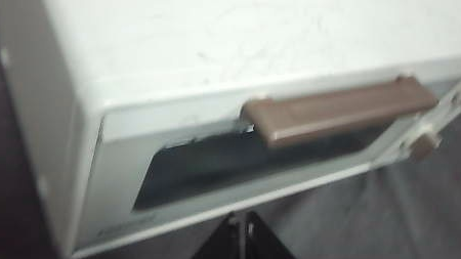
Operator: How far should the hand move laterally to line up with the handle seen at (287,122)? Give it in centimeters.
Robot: Probably 2.3 cm to the right.
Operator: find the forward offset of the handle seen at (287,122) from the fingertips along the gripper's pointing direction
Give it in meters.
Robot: The handle seen at (287,122): 0.110 m.
